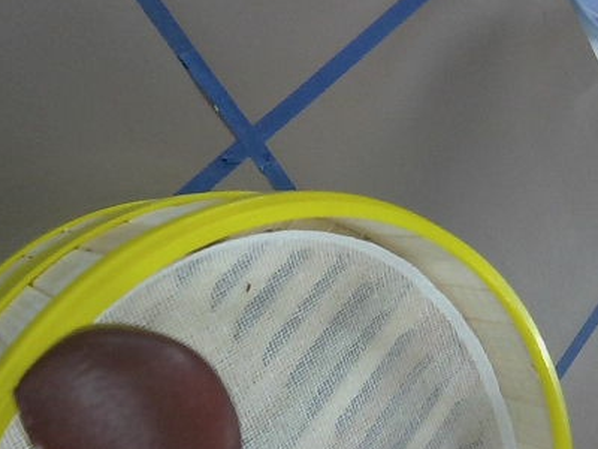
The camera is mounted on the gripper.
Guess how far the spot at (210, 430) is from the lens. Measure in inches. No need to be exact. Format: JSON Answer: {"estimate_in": 5}
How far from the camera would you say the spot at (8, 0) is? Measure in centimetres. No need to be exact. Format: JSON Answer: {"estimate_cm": 27}
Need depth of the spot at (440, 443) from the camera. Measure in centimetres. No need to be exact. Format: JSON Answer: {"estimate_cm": 27}
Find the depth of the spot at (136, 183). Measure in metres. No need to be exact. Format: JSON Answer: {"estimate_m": 0.30}
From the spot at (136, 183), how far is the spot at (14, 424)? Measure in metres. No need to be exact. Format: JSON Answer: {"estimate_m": 0.14}
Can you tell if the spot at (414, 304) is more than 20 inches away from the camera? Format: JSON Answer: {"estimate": false}
